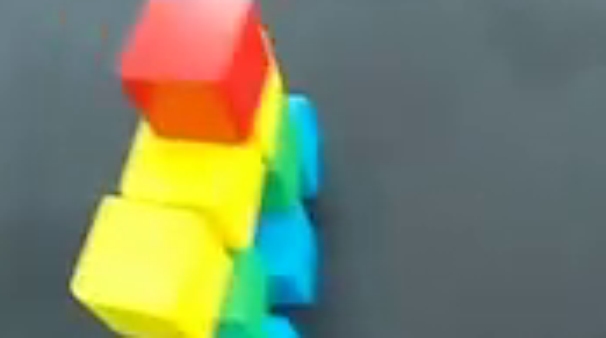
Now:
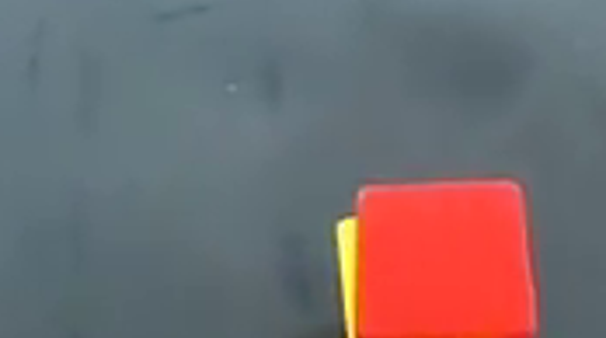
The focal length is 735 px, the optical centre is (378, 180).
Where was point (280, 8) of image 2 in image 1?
out of view
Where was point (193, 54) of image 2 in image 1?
out of view
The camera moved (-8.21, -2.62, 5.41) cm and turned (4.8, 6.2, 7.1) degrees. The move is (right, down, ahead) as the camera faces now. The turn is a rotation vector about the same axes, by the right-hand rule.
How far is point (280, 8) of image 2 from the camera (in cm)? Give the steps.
Match in image 1: out of view, so can't triangulate
Estimated depth ≈ 33.7 cm
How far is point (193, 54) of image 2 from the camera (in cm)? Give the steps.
Match in image 1: out of view, so can't triangulate
Estimated depth ≈ 32.3 cm
